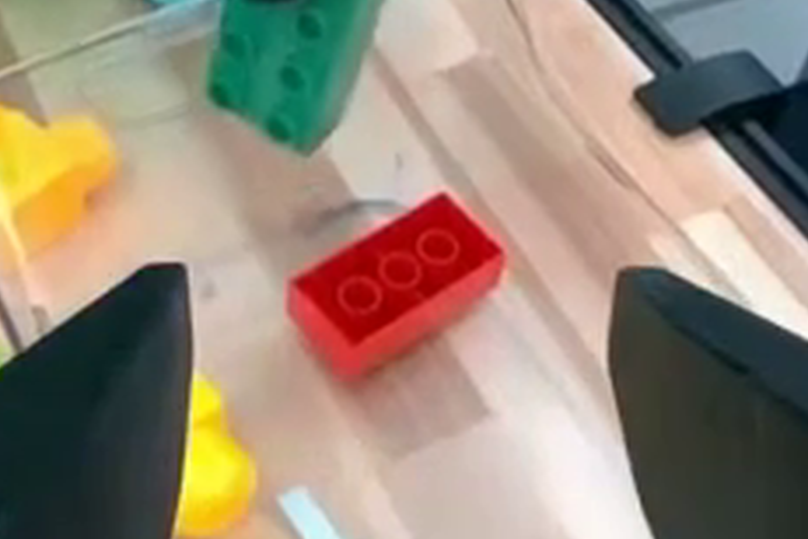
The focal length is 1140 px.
Can u tell how long the small red plastic brick at pixel column 393, row 288 is
Answer in a sentence. Measured end to end, the small red plastic brick at pixel column 393, row 288 is approximately 68 mm.
What's the distance from my viewpoint to the small red plastic brick at pixel column 393, row 288? Answer in a sentence. The small red plastic brick at pixel column 393, row 288 appears at a camera distance of 356 mm.
Give me the width of the small red plastic brick at pixel column 393, row 288, please. Answer in a sentence. The true width of the small red plastic brick at pixel column 393, row 288 is 36 mm.
Depth of the green plastic brick at pixel column 292, row 43 from the viewer? Answer in a sentence. The camera depth at the green plastic brick at pixel column 292, row 43 is 256 mm.
